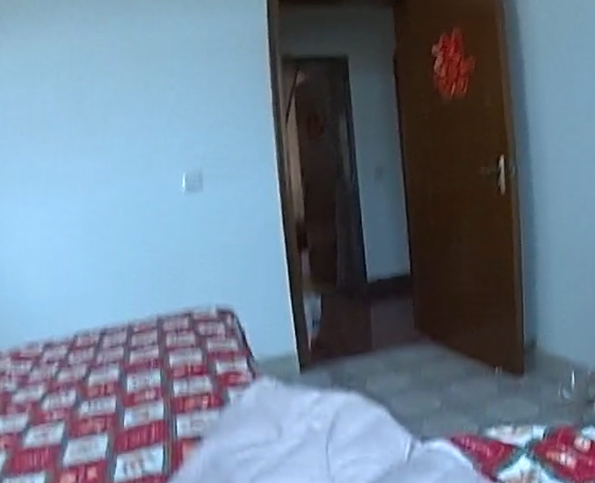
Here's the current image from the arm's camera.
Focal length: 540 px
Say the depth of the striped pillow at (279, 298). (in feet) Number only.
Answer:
not in the image
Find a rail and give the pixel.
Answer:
not found
From where this photo was taken, how far away is the brown door at (464, 160)? (in feet) Number only.
Answer:
7.8
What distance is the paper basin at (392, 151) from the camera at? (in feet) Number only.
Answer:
not in this picture
